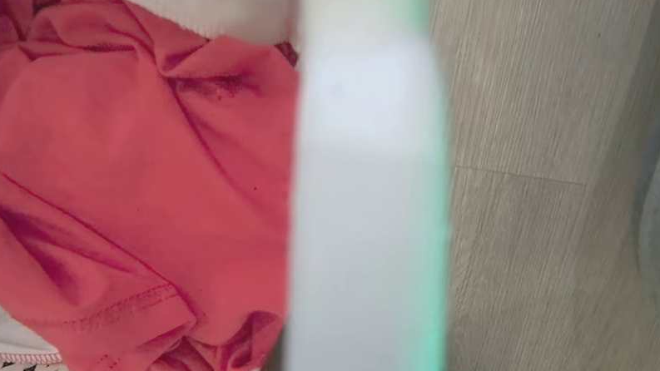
> So how far away from us is the spot at (544, 253) in this picture, in centimetres? Round it.
37 centimeters
> Compute the norm of the vector from the spot at (549, 144) to the spot at (561, 309). (in centimetres) Round it.
16 centimeters
> In this picture, how far from the camera is the spot at (561, 309), in centimetres? Round it.
37 centimeters
> How far apart are the spot at (488, 353) and the spot at (647, 335) in real space, point to point, in centimetres? Round it.
15 centimeters
> What depth would a depth sensor at the camera report for the spot at (480, 157), in centimetres? Round it.
37 centimeters
> Estimate how far the spot at (480, 157) lies from the spot at (544, 253) in the physical scene. (in centimetres) Round it.
11 centimeters
> What's the camera depth reading for the spot at (488, 353), in centimetres? Round it.
39 centimeters
